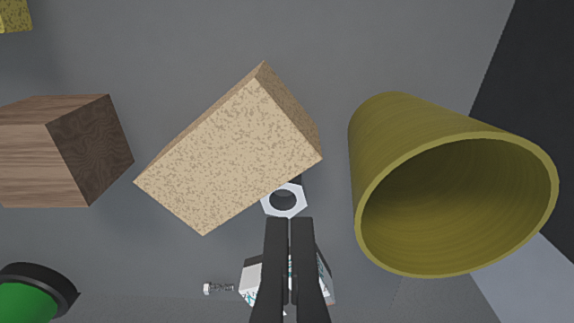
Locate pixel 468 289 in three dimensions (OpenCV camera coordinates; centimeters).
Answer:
(118.7, 83.5, 174.1)

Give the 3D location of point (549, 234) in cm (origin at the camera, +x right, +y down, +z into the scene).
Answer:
(46.5, 12.9, 47.2)

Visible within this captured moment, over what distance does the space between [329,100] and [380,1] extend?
7.1cm

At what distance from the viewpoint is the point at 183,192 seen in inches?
7.29

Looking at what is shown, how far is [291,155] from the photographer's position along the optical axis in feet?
0.550

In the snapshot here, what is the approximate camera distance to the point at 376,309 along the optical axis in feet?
6.195

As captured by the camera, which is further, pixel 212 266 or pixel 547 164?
pixel 212 266

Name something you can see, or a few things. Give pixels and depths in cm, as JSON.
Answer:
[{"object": "bolt", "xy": [215, 287], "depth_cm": 31.7}, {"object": "cup", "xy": [442, 187], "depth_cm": 18.4}, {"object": "cube", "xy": [60, 151], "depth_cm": 16.5}, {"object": "box", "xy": [234, 152], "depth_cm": 16.8}, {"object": "nut", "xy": [286, 202], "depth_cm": 24.7}]

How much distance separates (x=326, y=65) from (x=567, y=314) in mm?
1461

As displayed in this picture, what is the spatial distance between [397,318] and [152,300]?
1.773 metres

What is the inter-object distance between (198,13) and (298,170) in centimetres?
12.4

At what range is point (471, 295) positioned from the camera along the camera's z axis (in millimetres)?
1773

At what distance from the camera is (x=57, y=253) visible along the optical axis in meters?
0.306

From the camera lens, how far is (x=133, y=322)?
2.069 m

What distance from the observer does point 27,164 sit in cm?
16.9

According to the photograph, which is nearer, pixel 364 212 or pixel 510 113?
pixel 364 212

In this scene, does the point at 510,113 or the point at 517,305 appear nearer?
the point at 510,113

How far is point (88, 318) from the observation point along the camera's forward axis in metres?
2.062
